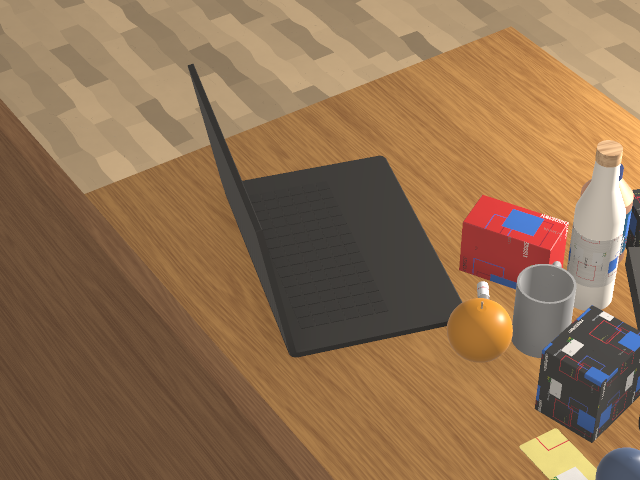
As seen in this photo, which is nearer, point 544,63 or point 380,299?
point 380,299

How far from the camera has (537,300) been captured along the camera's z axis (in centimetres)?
185.8

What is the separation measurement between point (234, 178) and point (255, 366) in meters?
0.232

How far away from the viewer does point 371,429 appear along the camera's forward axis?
182.6 centimetres

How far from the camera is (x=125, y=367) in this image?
135.5 centimetres

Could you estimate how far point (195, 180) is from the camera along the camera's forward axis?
85.32 inches

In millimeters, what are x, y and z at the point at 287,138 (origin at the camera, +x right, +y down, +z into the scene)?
(-45, -142, 2238)

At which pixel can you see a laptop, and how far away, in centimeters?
[335,249], 204.1 centimeters

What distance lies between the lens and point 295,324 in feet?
6.359

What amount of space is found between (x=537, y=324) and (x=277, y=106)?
1.748 meters

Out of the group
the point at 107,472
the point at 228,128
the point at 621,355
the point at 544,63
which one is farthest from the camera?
the point at 228,128

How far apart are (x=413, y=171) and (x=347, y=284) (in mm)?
260

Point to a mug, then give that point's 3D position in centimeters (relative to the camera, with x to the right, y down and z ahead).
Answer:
(542, 306), at (25.8, 7.7, 185.8)

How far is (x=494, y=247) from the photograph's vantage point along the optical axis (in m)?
1.977

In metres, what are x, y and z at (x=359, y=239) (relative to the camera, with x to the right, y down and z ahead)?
(0.051, -0.001, 2.057)

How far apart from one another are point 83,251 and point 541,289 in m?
0.756

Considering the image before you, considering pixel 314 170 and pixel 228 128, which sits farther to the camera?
pixel 228 128

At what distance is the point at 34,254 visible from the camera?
57.66 inches

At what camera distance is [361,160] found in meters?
2.181
